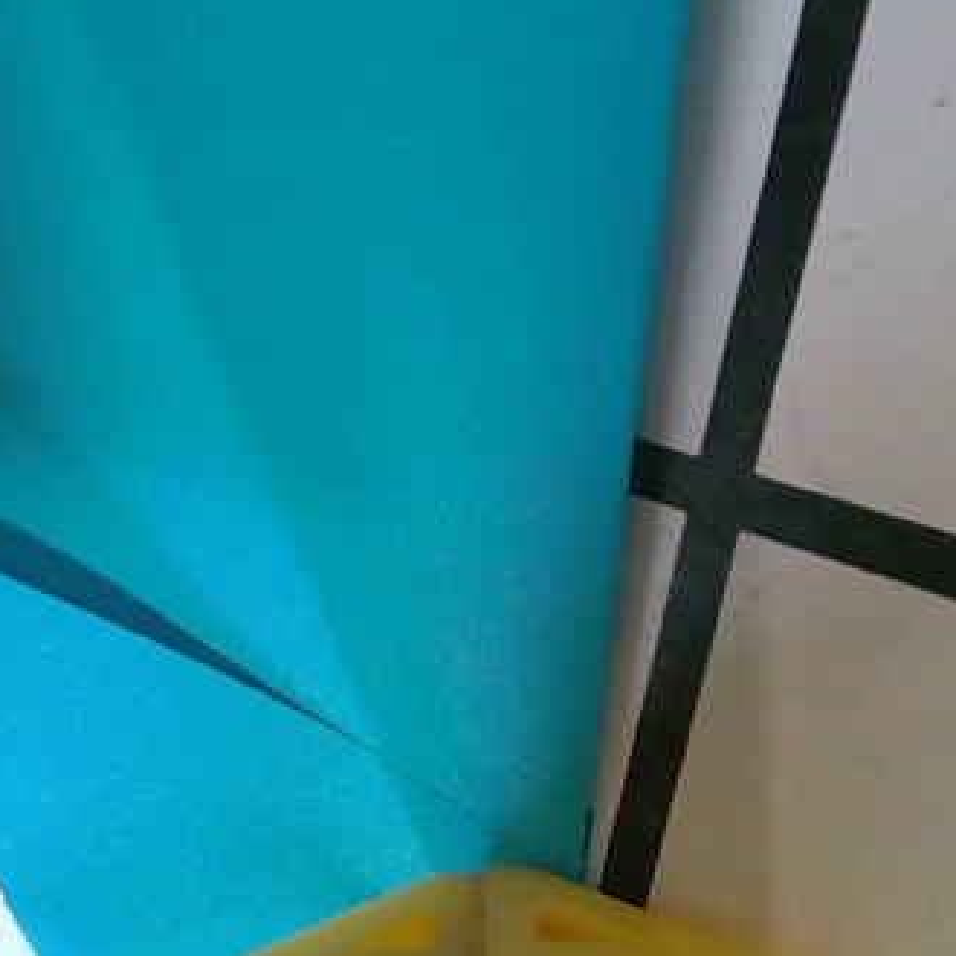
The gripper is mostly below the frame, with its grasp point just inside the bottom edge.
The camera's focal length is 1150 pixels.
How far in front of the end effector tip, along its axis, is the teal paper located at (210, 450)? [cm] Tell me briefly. I'd say 2.6 cm.
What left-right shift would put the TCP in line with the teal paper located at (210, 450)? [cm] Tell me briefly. Close to 2.4 cm to the left.
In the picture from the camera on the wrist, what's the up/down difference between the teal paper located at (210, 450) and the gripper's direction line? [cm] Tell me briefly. Jog 3.2 cm up.
